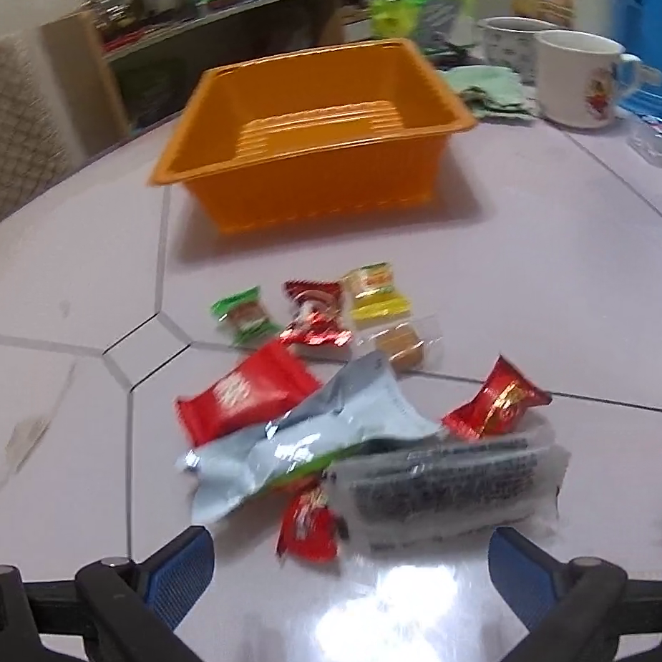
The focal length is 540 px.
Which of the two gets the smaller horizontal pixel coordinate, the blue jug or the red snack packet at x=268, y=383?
the red snack packet
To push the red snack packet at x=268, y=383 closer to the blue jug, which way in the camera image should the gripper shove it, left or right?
right
